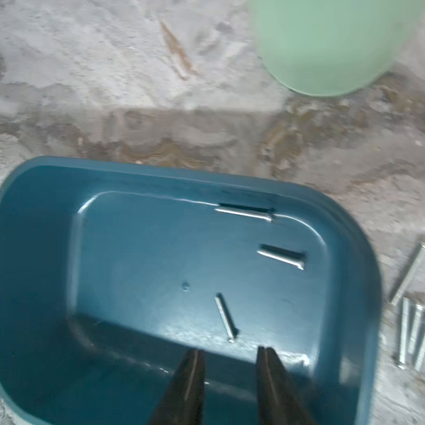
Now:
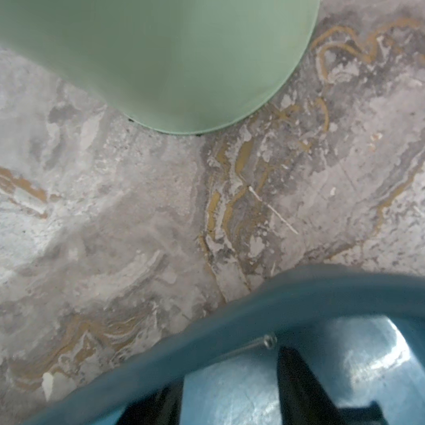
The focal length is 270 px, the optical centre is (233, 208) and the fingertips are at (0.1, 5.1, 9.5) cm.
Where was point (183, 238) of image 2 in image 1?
[250, 137]
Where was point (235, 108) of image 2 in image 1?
[317, 88]
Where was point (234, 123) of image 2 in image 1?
[311, 95]
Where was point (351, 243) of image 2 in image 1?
[330, 191]
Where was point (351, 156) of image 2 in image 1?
[356, 150]
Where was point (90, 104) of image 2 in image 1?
[242, 33]
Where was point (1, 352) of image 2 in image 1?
[120, 136]
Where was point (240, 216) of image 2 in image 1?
[286, 145]
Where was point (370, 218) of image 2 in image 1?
[346, 185]
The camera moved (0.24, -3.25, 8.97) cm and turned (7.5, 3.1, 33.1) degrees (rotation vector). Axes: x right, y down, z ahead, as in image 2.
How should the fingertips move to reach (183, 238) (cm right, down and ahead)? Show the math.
In image 1: (250, 137)
Lens distortion: small, but non-square pixels can throw off triangulation
Depth: about 11.8 cm
Right of the camera = (x - centre x) * depth / focal length = (183 - 233) * 11.8 / 270 = -2.2 cm
Down from the camera = (y - centre y) * depth / focal length = (238 - 208) * 11.8 / 270 = 1.3 cm
Offset = (right, down, depth) - fingertips = (-2.2, 1.3, 11.8) - (0.1, 5.1, 9.5) = (-2.3, -3.8, 2.3) cm
Is that point where the fingertips would close? no
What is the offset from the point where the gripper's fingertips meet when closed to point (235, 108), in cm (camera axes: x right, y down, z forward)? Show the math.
In image 1: (317, 88)
Lens distortion: small
Corrected for the turn = (317, 88) rotated by (-7.5, -3.1, -33.1) degrees = (234, 107)
Parallax in x = 234 - 235 = -1 px, too small to triangulate
Depth: about 10.2 cm
Right of the camera: about 0.1 cm
Down from the camera: about -3.5 cm
Offset = (right, down, depth) - fingertips = (0.1, -3.5, 10.2) - (0.1, 5.1, 9.5) = (0.0, -8.6, 0.7) cm
Is that point where the fingertips would close? no
